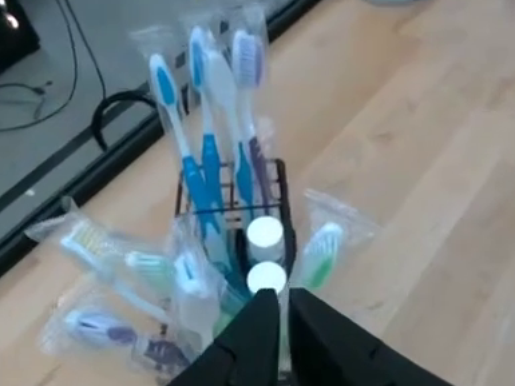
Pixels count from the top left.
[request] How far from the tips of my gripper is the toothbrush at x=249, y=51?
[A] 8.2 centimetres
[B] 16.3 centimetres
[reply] B
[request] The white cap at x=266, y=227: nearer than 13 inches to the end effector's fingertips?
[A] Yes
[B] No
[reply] A
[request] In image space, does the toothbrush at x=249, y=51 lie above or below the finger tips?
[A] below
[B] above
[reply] B
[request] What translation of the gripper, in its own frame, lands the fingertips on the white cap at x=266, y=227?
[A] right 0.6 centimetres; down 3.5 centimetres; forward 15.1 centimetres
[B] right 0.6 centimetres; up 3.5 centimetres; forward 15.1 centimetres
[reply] A
